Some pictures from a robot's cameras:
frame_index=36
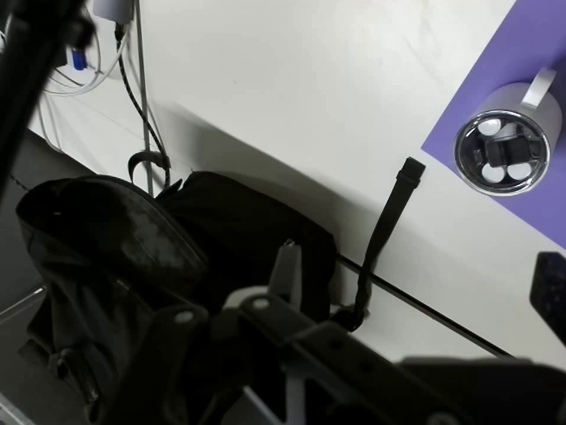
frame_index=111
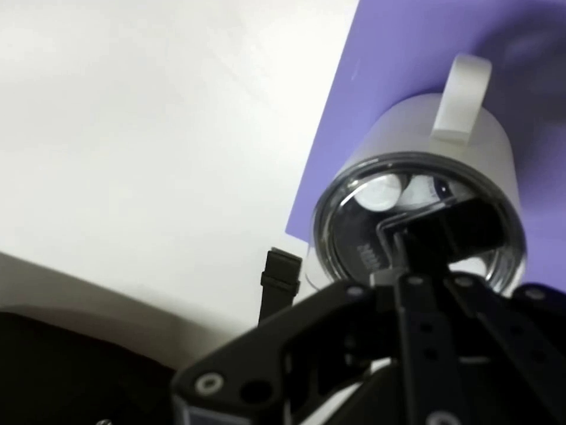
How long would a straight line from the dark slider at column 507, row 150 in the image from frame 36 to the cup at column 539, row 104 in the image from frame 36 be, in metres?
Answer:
~0.047 m
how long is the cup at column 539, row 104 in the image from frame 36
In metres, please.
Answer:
~0.115 m
